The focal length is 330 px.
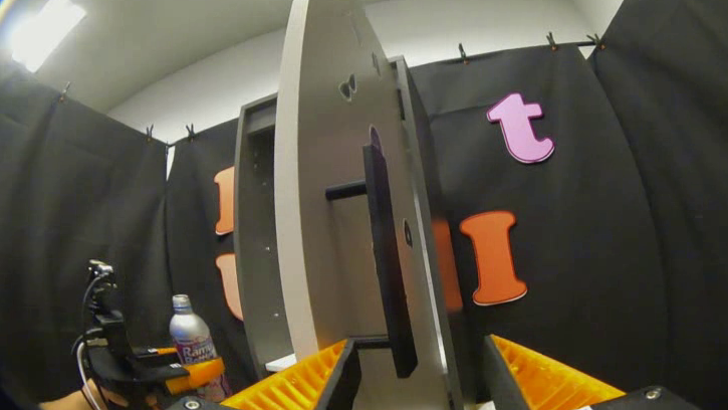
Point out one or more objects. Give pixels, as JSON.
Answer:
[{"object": "door", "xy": [317, 226]}, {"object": "bottle", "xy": [189, 333]}]

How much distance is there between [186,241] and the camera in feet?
2.297

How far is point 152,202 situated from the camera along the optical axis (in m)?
0.745

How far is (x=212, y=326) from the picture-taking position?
62.8 centimetres

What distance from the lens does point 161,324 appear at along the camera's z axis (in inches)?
24.56
